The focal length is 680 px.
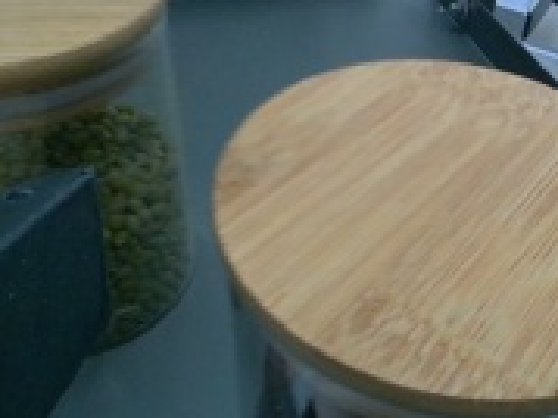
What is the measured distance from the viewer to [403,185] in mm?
93

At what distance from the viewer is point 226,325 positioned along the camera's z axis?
7.37 inches

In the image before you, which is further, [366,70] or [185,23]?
[185,23]

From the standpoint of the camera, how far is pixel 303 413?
0.290 ft

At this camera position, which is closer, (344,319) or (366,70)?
(344,319)

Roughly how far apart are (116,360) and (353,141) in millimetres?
107

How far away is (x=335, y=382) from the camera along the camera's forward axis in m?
0.077

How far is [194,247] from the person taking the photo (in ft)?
0.681

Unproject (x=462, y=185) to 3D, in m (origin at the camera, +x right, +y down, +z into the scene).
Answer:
(0.026, -0.003, 0.093)

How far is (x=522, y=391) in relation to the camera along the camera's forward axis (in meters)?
0.070

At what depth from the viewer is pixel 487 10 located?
0.282 metres

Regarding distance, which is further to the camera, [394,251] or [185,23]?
[185,23]

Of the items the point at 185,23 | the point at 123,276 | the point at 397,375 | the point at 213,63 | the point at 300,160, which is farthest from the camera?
the point at 185,23

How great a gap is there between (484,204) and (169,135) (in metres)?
0.094

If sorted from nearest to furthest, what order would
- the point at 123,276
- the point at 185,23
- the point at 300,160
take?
the point at 300,160 → the point at 123,276 → the point at 185,23

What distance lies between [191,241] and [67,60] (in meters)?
0.083

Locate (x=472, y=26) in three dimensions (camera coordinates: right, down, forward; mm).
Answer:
(88, -83, 295)

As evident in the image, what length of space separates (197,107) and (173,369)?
0.376 feet

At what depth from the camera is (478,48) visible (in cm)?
29.0

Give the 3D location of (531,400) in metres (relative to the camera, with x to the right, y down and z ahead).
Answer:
(0.026, 0.020, 0.070)

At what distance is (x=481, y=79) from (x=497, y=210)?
33 millimetres

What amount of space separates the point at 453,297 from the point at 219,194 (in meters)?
0.034

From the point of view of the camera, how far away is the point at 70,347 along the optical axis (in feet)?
0.294
